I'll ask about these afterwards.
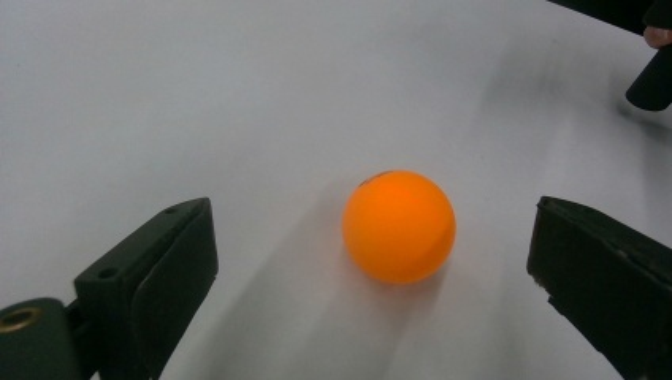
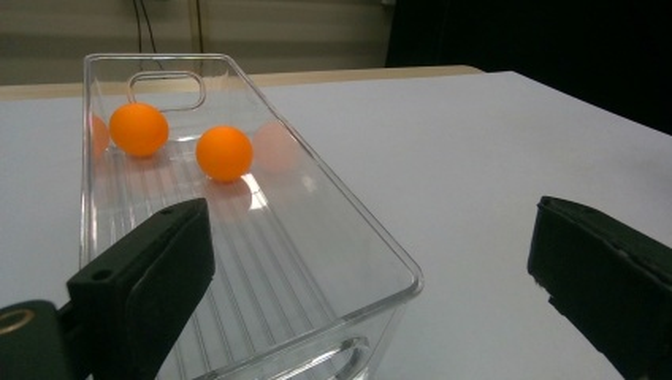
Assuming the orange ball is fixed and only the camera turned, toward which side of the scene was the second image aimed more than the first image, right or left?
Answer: right
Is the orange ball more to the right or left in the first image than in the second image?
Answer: right
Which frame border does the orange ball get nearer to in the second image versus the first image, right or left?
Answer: left
